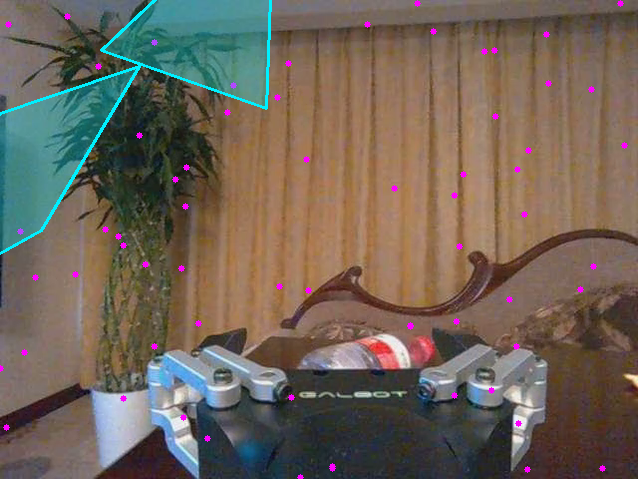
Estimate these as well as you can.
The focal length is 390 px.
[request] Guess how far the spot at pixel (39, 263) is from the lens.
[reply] 2.21 metres.
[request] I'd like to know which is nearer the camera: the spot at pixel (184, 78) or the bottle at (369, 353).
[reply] The bottle at (369, 353).
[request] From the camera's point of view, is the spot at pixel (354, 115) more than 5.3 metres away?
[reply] No.
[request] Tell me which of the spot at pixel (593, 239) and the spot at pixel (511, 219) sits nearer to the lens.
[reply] The spot at pixel (593, 239).
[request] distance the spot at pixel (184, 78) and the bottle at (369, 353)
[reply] 2.57 metres.
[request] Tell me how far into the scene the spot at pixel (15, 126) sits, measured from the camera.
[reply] 2.05 metres.
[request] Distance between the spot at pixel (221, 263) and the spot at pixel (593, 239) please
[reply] 1.95 metres.
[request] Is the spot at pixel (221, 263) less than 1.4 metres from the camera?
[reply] No.
